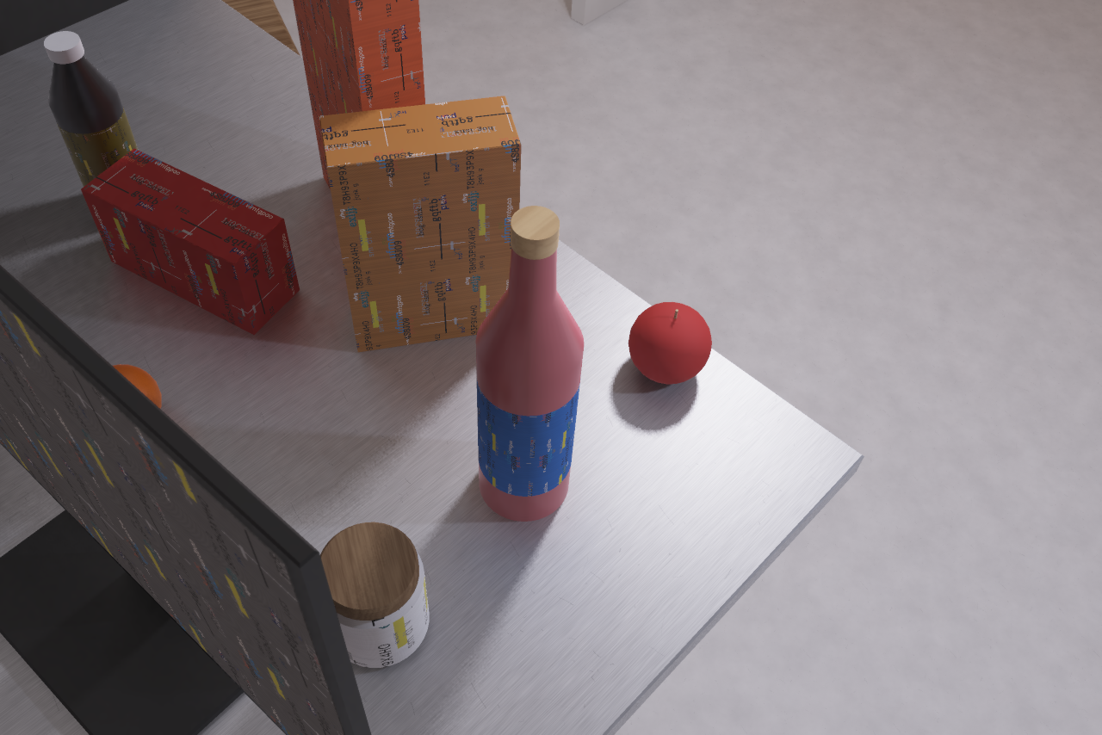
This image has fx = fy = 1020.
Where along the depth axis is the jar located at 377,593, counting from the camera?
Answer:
689 mm from the camera.
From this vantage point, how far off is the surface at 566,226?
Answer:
2124 mm or so.
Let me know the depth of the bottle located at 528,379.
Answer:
Approximately 688 mm.
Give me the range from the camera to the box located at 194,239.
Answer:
885 mm from the camera.
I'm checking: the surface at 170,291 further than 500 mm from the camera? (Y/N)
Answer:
Y
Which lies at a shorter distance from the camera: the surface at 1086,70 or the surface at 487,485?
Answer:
The surface at 487,485, by the look of it.
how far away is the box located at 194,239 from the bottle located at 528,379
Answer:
It comes to 374 mm.
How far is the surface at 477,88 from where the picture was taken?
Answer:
It's 2398 mm away.
